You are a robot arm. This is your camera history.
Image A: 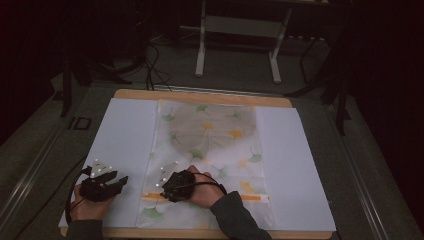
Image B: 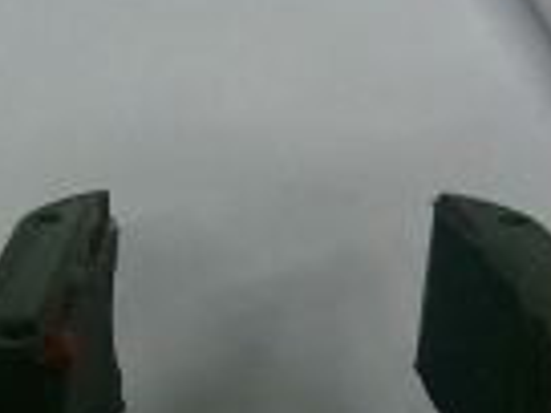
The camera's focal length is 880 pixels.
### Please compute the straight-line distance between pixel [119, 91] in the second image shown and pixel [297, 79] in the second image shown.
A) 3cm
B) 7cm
A

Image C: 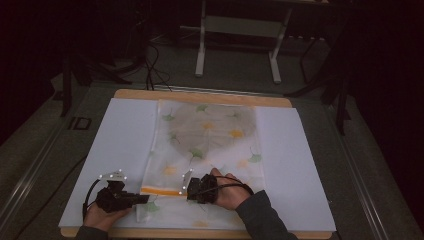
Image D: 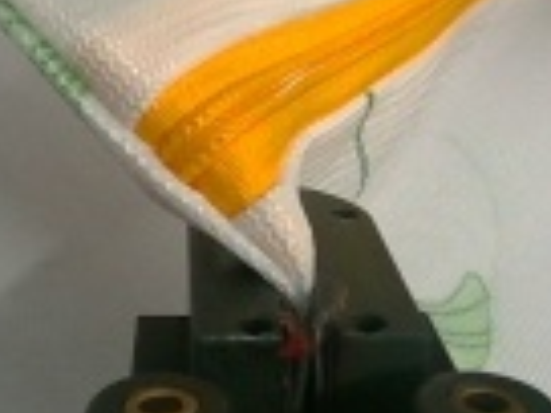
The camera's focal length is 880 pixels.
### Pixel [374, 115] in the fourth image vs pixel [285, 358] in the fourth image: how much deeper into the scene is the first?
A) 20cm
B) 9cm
B

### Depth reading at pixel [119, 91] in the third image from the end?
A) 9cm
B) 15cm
B

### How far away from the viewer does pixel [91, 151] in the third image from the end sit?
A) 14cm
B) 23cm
A

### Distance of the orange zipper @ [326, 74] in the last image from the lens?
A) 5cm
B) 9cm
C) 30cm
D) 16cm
D

